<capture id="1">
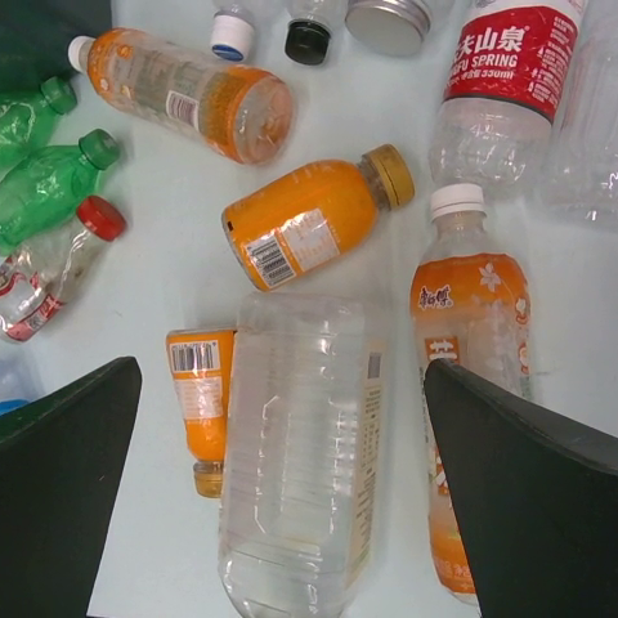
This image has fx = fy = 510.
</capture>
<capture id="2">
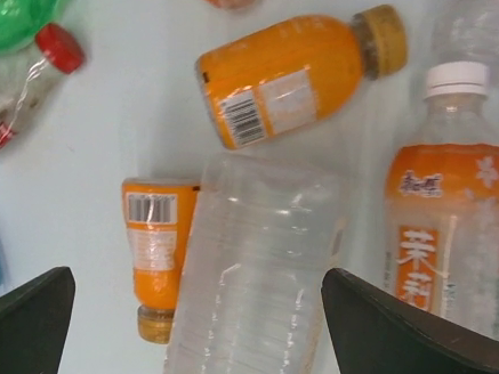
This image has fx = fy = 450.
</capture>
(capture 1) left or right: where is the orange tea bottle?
left
